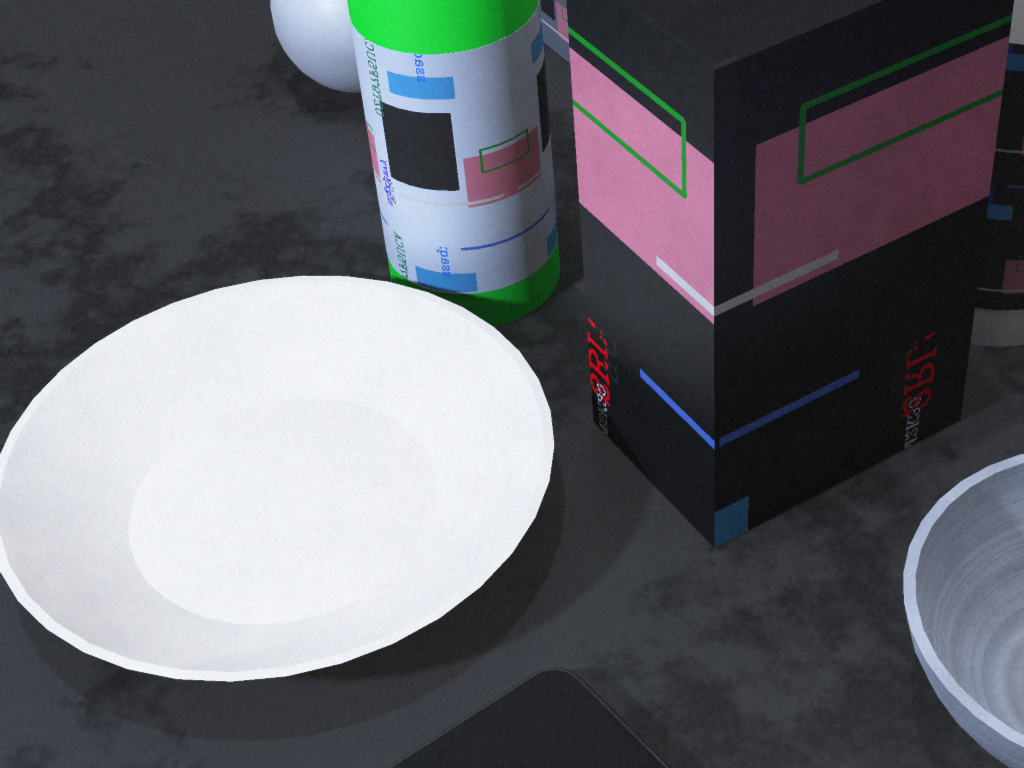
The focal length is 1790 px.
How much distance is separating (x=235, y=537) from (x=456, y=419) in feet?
0.248

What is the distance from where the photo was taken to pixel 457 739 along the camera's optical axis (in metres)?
0.459

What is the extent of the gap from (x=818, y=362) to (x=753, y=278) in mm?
46

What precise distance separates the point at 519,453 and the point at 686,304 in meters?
0.081

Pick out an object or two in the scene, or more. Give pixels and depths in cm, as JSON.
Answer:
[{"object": "plate", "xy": [272, 478], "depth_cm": 54.0}]

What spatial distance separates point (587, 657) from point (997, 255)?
0.583 ft

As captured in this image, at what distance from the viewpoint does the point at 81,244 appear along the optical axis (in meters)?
0.641

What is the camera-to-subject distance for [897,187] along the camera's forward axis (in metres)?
0.461

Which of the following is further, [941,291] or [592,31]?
[941,291]

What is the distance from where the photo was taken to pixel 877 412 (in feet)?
1.688

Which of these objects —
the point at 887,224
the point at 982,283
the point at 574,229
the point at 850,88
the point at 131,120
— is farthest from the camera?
the point at 131,120

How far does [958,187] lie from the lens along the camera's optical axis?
0.474 m

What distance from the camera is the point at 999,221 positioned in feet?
1.745

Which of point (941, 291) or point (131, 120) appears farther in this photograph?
point (131, 120)

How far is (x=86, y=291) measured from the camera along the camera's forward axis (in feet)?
2.036

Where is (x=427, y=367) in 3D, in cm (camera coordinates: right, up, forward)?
(-2.6, 0.5, 55.8)

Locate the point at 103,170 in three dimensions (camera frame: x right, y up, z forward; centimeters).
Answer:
(-15.4, 8.0, 67.4)

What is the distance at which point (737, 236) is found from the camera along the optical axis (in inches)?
17.28
